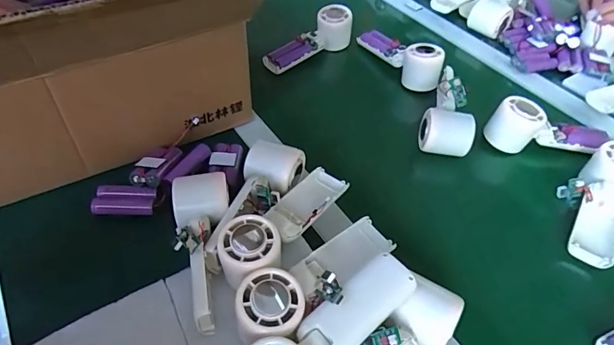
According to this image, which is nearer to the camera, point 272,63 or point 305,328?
point 305,328

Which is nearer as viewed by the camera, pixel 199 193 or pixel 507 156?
pixel 199 193

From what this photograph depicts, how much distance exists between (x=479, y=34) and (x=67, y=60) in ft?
2.269

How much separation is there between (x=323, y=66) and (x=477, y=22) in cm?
28.7

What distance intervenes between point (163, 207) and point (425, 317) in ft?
0.950

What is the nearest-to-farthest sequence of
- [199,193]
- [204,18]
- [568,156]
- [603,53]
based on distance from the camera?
[204,18], [199,193], [568,156], [603,53]

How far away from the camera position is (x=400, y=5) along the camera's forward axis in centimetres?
88.7

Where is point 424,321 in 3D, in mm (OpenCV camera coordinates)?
(97, 124, 358)

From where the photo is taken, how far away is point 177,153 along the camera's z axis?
1.679 feet

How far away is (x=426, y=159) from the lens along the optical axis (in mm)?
586

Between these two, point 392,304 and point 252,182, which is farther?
point 252,182

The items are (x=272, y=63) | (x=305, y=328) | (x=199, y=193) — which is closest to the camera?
(x=305, y=328)

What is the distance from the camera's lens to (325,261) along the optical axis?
1.313 feet

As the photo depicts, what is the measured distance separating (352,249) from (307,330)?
0.326 feet

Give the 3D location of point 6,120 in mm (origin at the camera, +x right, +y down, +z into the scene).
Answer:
(-279, -48, 375)

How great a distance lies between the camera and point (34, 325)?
0.363 metres

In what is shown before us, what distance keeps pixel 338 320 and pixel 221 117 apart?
0.299 meters

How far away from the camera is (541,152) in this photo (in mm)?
578

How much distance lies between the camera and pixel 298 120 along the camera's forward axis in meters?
0.836

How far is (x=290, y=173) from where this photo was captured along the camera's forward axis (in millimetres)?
462

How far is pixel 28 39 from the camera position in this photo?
11.41 inches

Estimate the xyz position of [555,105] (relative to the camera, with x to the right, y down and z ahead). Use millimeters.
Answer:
(386, -105, 680)

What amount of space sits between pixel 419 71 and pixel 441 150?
0.475ft
